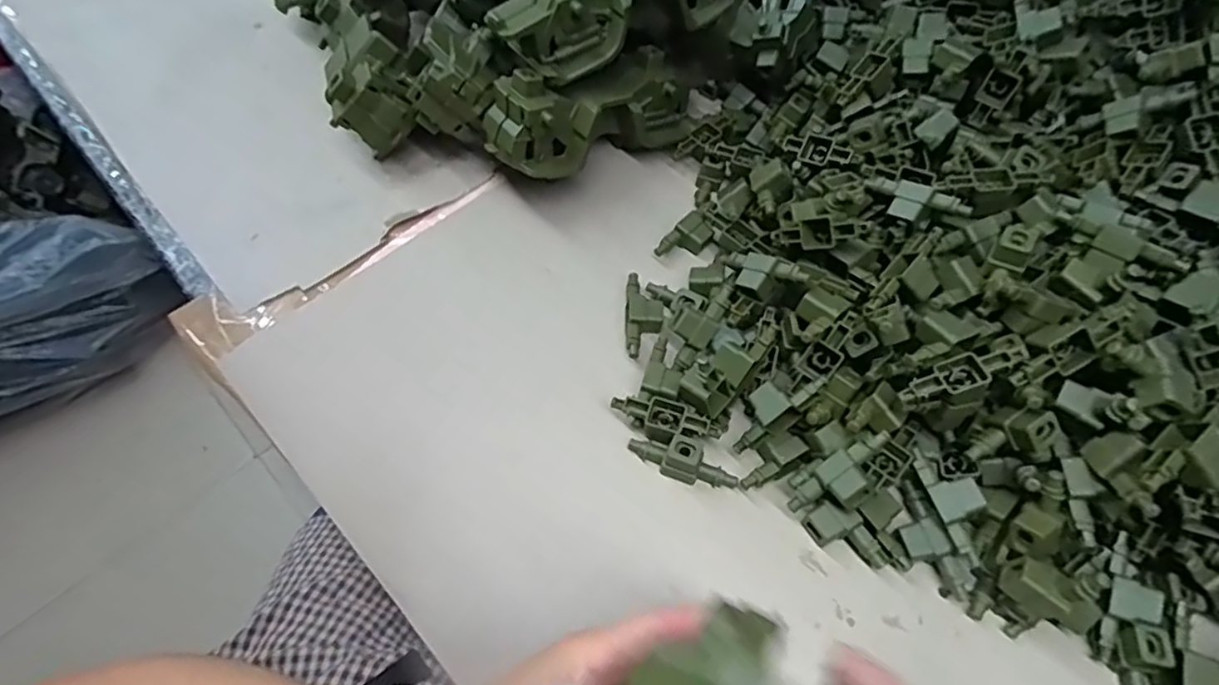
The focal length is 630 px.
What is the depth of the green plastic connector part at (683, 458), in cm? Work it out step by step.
Endpoints: (629, 441), (739, 480)
True size ≈ 7.1 cm
Size in pixels = √((739 - 629)² + (480 - 441)²) = 117 px
Depth = focal length · true size / size in pixels = 630 · 7.1 / 117 = 38.2 cm
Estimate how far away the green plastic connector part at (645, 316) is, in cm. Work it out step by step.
Endpoints: (635, 273), (632, 358)
True size ≈ 6.0 cm
Size in pixels = √((635 - 632)² + (358 - 273)²) = 85 px
Depth = focal length · true size / size in pixels = 630 · 6.0 / 85 = 44.5 cm
